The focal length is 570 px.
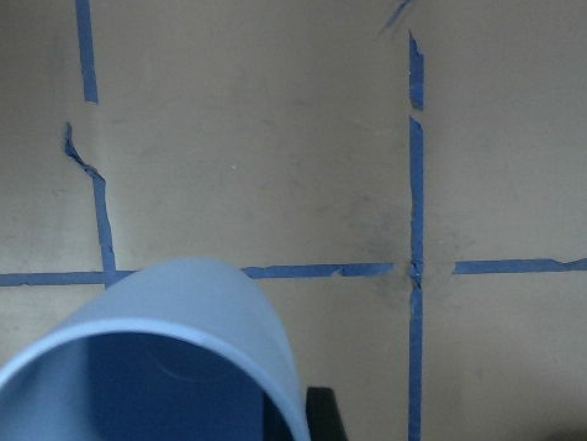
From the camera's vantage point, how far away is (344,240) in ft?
1.428

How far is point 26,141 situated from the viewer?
1.369 ft

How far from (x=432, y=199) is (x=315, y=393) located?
0.299 m

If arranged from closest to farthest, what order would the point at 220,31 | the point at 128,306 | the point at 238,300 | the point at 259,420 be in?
the point at 128,306
the point at 238,300
the point at 259,420
the point at 220,31

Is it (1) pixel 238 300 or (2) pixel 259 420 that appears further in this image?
(2) pixel 259 420

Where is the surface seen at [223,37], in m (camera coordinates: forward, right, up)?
(0.404, -0.050, 0.131)

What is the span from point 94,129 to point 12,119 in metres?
0.062

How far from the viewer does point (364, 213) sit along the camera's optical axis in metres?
0.431

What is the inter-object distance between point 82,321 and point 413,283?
34.2 centimetres

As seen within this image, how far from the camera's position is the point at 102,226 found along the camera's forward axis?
43.1 cm

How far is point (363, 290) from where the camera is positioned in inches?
17.47

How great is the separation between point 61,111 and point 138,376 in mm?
274

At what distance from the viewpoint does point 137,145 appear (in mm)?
419

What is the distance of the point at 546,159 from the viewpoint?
0.424 metres

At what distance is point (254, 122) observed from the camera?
1.367 ft

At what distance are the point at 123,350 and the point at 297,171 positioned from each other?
0.244 m

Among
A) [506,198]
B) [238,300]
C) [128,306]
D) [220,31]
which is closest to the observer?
[128,306]

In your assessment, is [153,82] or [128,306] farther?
[153,82]

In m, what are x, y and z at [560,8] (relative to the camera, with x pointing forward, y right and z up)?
(0.402, 0.185, 0.147)

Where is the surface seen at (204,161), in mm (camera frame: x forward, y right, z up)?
(422, -67, 44)

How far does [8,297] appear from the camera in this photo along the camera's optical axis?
44.2cm

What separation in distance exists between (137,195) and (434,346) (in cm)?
25.8
